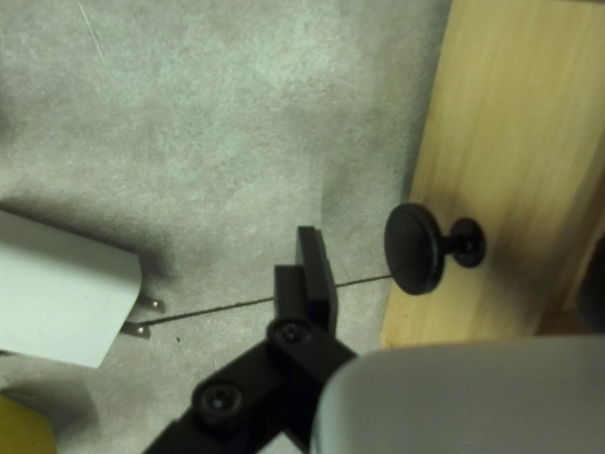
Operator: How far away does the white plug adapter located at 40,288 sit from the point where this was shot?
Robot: 0.139 meters
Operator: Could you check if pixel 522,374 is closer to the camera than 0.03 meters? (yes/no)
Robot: No
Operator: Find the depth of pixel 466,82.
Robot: 0.162 meters
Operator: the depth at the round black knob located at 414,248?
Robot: 0.168 meters
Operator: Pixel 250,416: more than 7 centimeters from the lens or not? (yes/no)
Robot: Yes
